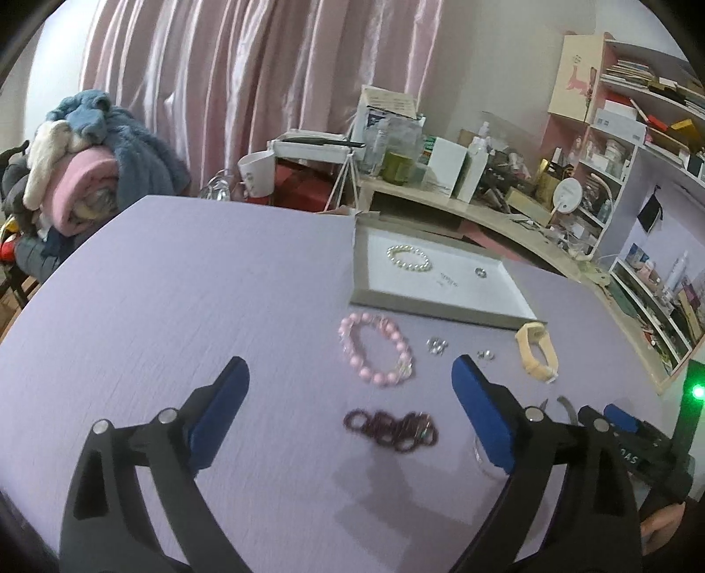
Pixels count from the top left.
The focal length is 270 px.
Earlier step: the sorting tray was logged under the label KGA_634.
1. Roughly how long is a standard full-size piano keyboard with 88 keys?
A standard 88-key piano keyboard is about 1.2 metres long.
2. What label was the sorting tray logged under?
The sorting tray was logged under the label KGA_634.
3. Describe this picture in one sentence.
A two-fingered gripper with blue pads is held over a pale purple table with bracelets and other small jewellery on it, with cluttered shelves and pink curtains behind.
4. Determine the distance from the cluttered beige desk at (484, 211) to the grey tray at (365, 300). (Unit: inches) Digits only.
30.0
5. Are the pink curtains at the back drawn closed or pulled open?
The pink curtains are drawn closed.
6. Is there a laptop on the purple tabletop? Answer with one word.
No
